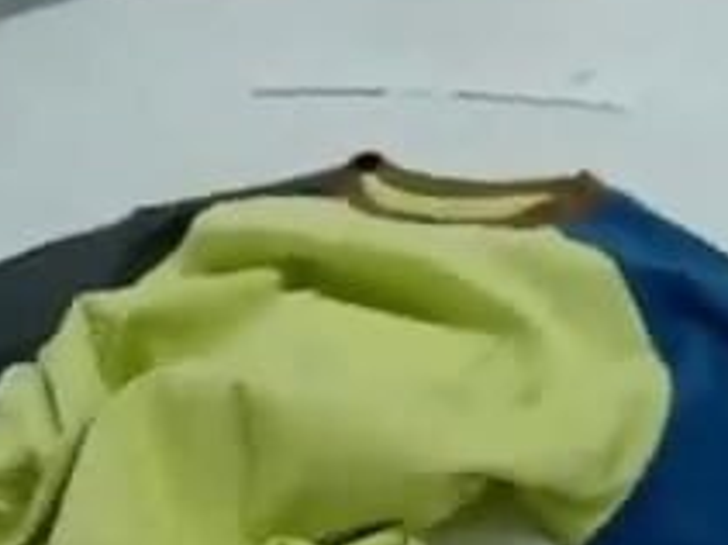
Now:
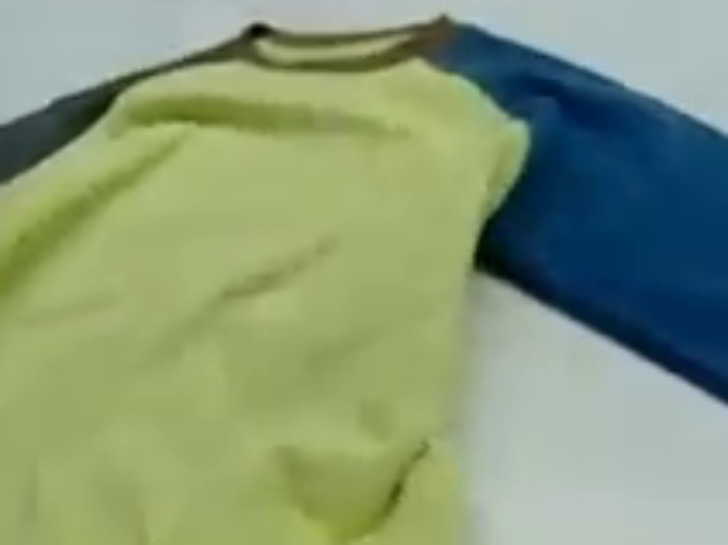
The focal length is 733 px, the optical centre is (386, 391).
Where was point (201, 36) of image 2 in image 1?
[301, 154]
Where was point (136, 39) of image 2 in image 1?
[231, 147]
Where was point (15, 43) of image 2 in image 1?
[107, 126]
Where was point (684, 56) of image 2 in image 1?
out of view
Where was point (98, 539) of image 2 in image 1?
out of view
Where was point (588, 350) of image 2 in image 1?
out of view
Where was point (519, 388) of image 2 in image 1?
out of view
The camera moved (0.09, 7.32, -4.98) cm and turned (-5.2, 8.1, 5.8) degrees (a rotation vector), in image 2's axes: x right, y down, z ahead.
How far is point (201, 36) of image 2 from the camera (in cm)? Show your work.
Same point in image 1: (301, 154)
Lens distortion: too large to triangulate
Estimated depth ≈ 45.1 cm
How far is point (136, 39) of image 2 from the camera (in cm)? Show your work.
Same point in image 1: (231, 147)
Lens distortion: too large to triangulate
Estimated depth ≈ 47.8 cm
